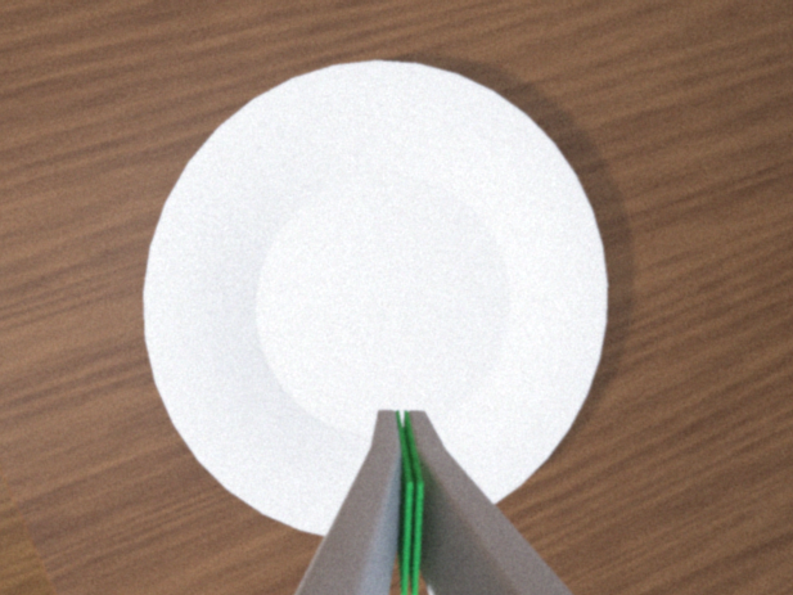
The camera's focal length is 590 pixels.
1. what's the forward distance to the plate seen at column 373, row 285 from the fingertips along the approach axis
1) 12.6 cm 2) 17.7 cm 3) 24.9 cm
2
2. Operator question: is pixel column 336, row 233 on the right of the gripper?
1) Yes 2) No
2
